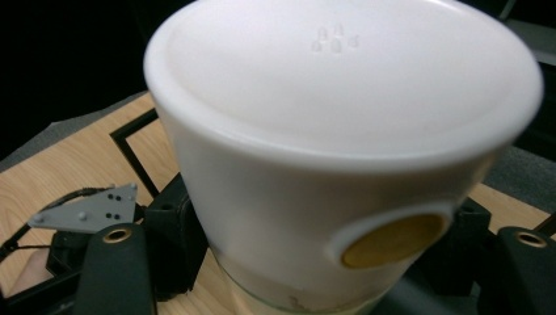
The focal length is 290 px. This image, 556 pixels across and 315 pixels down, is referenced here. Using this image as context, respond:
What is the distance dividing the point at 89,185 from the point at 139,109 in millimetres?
168

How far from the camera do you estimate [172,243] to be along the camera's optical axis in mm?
74

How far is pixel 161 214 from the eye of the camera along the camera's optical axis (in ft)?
0.234

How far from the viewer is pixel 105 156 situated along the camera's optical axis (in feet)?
1.439

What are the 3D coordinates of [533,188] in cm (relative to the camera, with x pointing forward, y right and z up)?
(122.4, 110.4, -13.4)

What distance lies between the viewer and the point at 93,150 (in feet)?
1.466

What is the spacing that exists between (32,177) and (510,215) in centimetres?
66.4

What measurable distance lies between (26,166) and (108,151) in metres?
0.114

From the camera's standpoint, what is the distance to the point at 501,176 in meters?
1.268

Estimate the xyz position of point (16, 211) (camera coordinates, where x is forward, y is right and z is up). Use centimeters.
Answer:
(37.8, -34.9, -7.3)

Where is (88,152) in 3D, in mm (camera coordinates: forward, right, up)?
(443, -296, 7)

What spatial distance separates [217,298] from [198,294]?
0.021 meters

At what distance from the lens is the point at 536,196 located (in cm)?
119.9

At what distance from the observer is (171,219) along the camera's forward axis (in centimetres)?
7.2

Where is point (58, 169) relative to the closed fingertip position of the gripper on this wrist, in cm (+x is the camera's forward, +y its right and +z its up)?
(30.8, -33.5, -1.2)

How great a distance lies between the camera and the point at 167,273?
0.076m

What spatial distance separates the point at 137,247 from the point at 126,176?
15.90 inches

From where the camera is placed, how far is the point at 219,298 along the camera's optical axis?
12.30 inches
